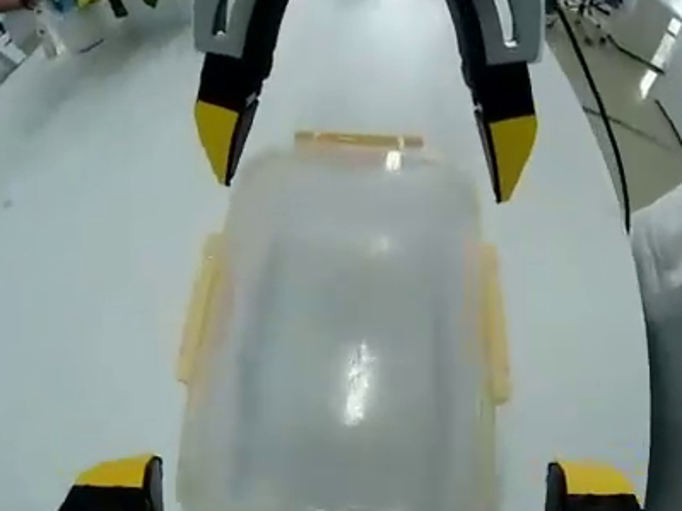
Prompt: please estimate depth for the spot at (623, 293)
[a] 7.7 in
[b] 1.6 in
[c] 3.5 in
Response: [a]

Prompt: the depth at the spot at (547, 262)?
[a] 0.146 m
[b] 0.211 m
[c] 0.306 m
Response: [b]

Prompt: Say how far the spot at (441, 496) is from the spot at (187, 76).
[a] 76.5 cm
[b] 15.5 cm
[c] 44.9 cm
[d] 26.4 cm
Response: [c]

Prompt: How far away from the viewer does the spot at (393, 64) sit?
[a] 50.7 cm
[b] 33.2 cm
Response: [b]

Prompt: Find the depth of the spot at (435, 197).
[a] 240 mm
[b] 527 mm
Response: [a]

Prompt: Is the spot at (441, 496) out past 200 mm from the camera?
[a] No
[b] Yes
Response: [a]

